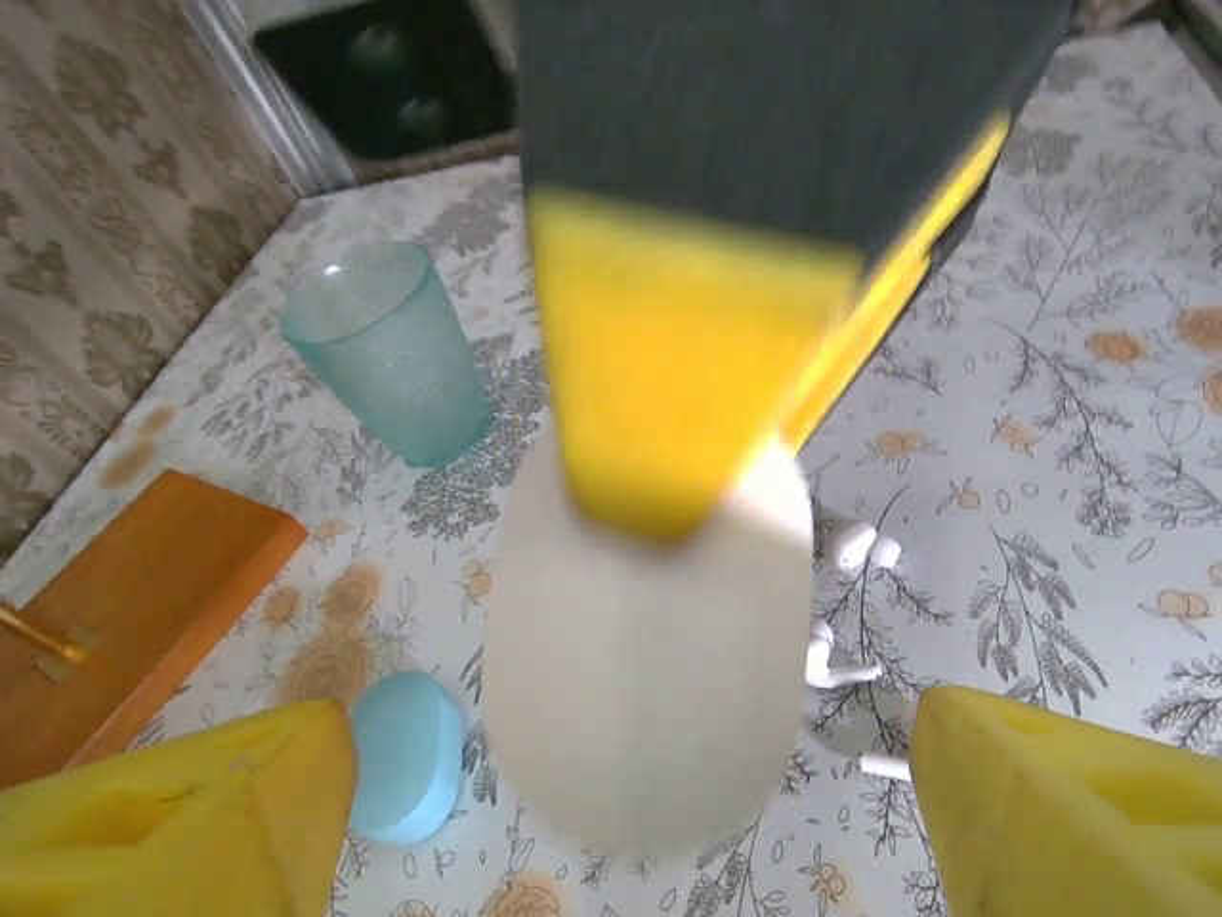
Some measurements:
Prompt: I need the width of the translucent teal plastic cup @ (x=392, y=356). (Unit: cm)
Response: about 6.7 cm

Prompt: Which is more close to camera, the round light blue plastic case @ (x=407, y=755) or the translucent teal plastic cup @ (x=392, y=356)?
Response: the round light blue plastic case

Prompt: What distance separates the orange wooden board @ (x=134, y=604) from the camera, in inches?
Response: about 14.4 in

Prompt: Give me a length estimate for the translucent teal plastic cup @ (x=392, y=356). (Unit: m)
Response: about 0.111 m

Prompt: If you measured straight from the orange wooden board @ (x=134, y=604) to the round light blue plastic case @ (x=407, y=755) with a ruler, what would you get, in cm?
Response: about 20.0 cm

